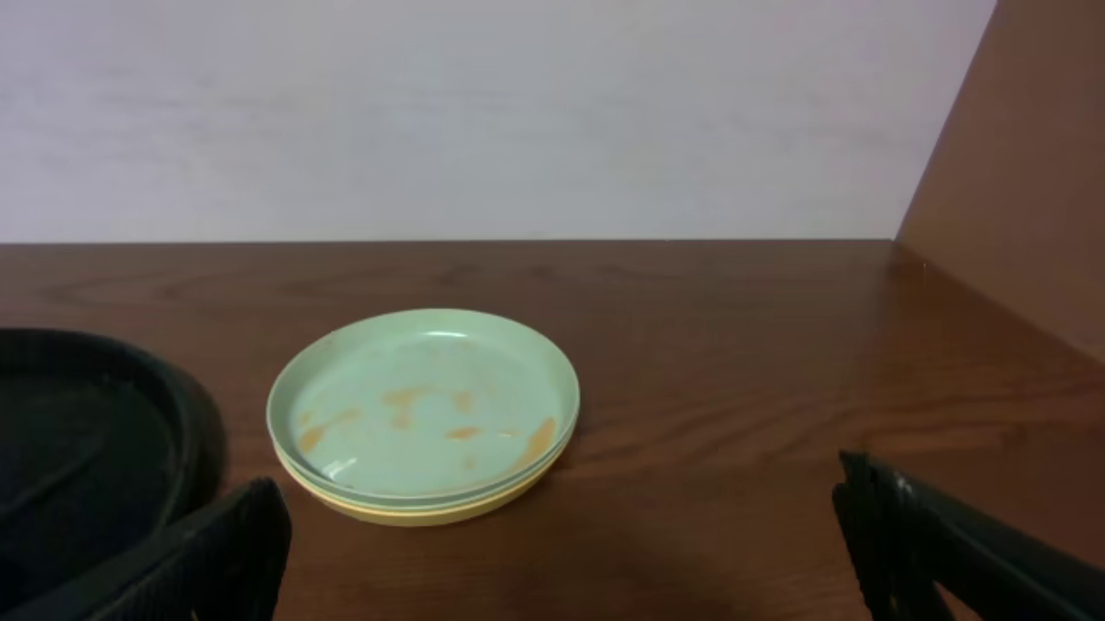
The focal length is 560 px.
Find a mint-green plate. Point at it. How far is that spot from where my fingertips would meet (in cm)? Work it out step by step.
Where the fingertips would meet: pixel (546, 513), depth ≈ 9.5 cm
Mint-green plate: pixel (423, 402), depth ≈ 35.5 cm
Ahead = object depth - fingertip depth = 35.5 - 9.5 = 26.0 cm
Right of the fingertips ≈ -7.8 cm
Down from the fingertips ≈ 2.5 cm
Distance = √(ahead² + right² + down²) = √(26.0² + (-7.8)² + 2.5²) = 27.3 cm
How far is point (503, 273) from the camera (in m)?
0.549
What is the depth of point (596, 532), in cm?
29.5
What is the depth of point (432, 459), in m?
0.317
